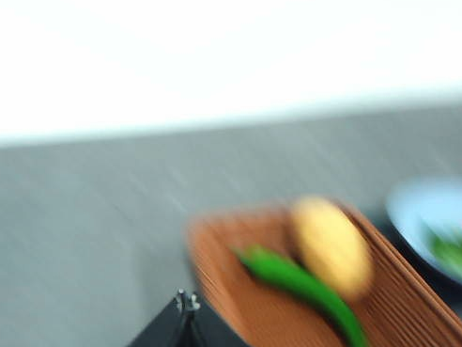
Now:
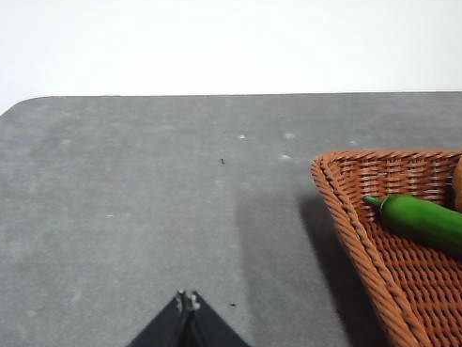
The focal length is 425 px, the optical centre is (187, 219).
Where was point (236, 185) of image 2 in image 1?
[136, 238]
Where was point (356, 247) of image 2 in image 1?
hidden
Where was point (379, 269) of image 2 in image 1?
hidden
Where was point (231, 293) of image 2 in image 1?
out of view
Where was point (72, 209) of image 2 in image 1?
out of view
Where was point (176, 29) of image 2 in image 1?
[65, 82]
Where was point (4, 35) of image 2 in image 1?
out of view
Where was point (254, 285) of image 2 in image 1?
hidden
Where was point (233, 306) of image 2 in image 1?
out of view
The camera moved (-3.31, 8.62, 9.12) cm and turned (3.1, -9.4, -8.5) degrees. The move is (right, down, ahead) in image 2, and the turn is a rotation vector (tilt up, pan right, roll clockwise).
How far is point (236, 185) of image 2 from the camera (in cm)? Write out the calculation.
Same point in image 1: (136, 238)
Lens distortion: small
With the camera's turn undone = (136, 238) rotated by (-3.1, 9.4, 8.5) degrees = (202, 258)
Shift in y = 258 − 185 = 73 px
Pixels from centre = 258 − 219 = 39 px
Depth = (focal length × move down − pixels from centre × move ahead) / shift = (425 × 8.62 − 39 × 9.12) / 73 = (3663.5 − 355.68) / 73 = 3307.82 / 73 = 45.3 cm
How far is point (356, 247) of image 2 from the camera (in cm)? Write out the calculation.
Same point in image 1: hidden, so can't triangulate
Depth by eye ≈ 25.4 cm
